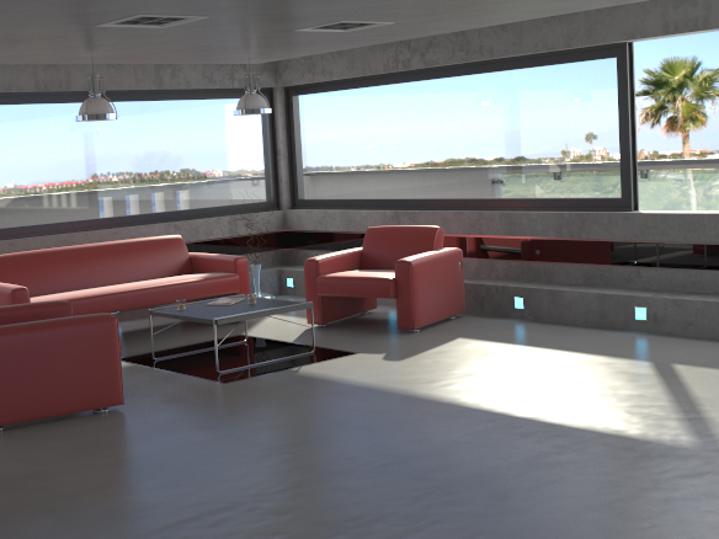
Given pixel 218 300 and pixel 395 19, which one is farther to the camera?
pixel 218 300

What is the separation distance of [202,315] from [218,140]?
4466 millimetres

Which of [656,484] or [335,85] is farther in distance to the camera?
[335,85]

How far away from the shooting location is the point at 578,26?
394 inches

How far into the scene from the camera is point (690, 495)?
5.28 meters

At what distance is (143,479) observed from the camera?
581 cm

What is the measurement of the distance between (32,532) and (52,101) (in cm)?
702

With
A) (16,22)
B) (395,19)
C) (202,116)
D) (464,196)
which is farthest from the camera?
(202,116)

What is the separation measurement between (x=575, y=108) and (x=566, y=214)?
99 cm

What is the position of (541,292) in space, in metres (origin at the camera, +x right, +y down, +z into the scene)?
(1.64, 0.20, 10.18)

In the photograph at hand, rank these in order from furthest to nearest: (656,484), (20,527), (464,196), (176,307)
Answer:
(464,196) > (176,307) > (656,484) > (20,527)

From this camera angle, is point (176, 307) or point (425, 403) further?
point (176, 307)

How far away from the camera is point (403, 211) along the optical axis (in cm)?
1187

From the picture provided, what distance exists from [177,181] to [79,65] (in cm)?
182

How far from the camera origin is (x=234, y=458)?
6.14 meters

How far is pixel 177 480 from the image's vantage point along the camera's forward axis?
5.77 meters

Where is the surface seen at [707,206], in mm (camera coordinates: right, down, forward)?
(3678, -680, 12026)

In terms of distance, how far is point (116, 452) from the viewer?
6357mm

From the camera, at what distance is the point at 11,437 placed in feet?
22.3

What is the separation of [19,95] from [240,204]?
3.09 meters

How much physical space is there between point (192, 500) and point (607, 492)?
201 centimetres

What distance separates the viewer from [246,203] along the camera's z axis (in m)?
13.0

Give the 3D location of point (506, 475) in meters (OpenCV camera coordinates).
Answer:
(0.74, 1.04, 5.66)
